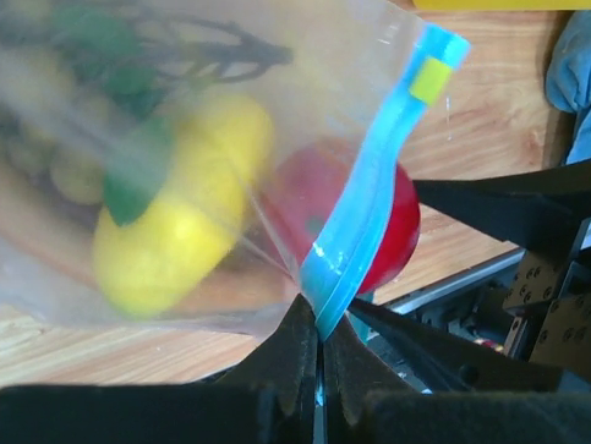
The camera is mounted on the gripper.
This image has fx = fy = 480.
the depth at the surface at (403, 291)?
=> 471 millimetres
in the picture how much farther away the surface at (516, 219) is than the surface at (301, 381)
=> 156 millimetres
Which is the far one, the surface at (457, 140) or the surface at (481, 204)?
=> the surface at (457, 140)
